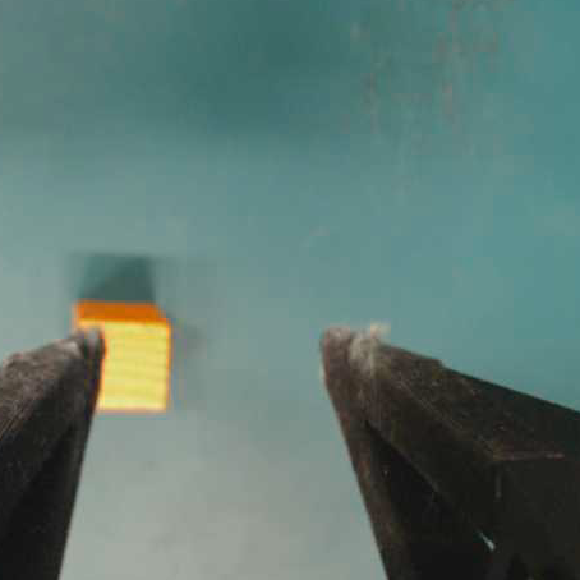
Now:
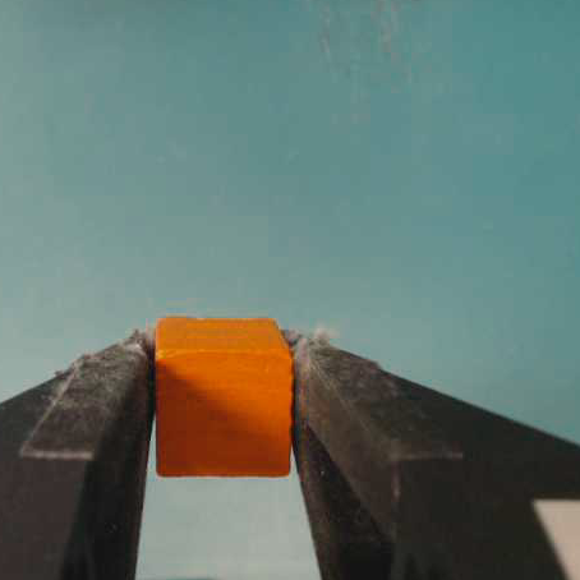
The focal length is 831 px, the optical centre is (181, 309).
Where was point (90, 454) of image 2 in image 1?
on the gripper
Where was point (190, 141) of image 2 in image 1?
[191, 240]
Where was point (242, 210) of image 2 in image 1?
[247, 330]
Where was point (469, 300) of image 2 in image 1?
hidden
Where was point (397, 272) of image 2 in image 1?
hidden
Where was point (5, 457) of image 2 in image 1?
on the gripper
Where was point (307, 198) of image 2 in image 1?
[328, 321]
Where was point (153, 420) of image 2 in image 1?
on the gripper
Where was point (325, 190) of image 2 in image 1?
[350, 313]
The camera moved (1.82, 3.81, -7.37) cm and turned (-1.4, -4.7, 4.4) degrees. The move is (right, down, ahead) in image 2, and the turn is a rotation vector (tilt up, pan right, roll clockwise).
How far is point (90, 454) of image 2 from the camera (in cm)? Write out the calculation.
In image 1: it moves with the camera, so can't triangulate
Depth: about 9.2 cm
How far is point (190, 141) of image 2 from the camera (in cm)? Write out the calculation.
In image 1: (191, 240)
Lens distortion: small
With the camera's turn undone = (191, 240) rotated by (1.4, 4.7, -4.4) degrees = (253, 216)
Disparity in y = 216 - 141 = 75 px
Pixels from centre = 216 - 309 = -93 px
Depth = (focal length * move down - pixels from centre * move ahead) / disparity = (831 * 3.81 - (-93) * (-7.37)) / 75 = (3166.11 - 685.41) / 75 = 2480.7 / 75 = 33.1 cm
